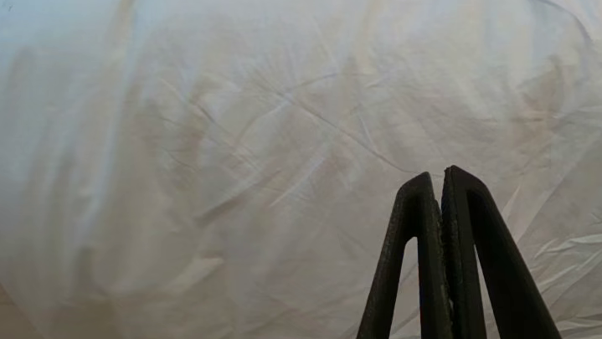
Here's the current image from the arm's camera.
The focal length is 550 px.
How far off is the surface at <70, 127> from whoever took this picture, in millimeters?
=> About 502 millimeters.
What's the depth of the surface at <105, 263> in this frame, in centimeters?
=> Approximately 54 centimeters.
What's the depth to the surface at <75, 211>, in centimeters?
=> Around 52 centimeters.
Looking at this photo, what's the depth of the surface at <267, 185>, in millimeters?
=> The camera is 456 millimeters from the surface at <267, 185>.
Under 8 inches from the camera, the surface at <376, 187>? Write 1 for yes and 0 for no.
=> 0
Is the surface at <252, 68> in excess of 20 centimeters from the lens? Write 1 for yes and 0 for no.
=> 1
